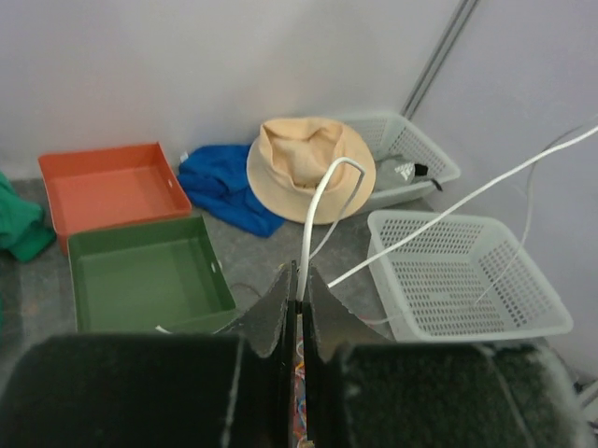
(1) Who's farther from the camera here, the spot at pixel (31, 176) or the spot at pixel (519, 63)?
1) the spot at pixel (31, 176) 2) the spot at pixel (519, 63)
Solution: 2)
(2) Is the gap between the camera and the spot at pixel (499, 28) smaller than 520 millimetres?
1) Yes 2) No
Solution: 2)
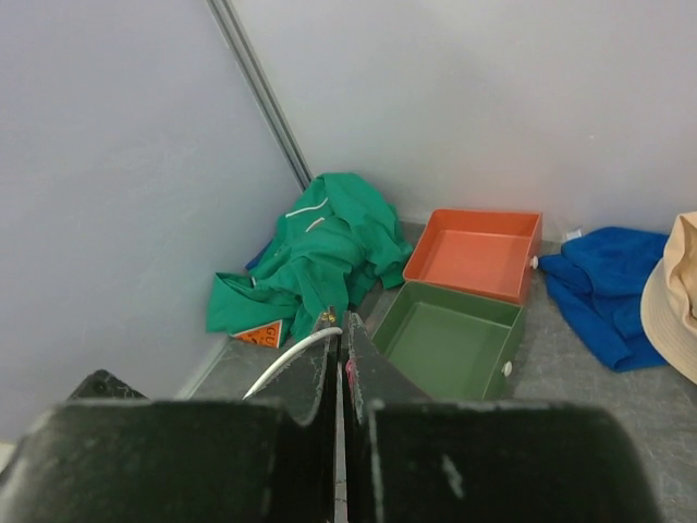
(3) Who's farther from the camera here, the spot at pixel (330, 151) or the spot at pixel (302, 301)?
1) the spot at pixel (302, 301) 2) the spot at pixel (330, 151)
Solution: 2)
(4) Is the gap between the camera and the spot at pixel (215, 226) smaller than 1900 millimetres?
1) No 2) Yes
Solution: 2)
